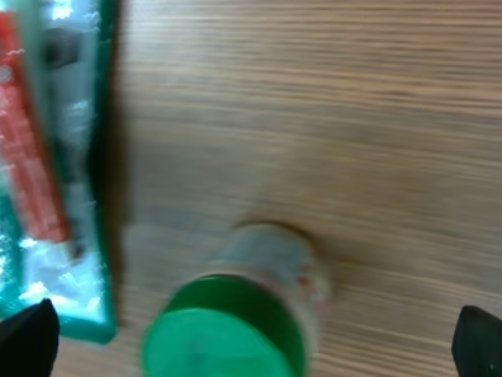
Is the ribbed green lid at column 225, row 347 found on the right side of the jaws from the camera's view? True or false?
false
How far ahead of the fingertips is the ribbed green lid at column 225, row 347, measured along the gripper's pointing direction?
0.039 metres
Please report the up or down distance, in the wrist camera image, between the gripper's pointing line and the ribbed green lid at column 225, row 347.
down by 0.049 metres
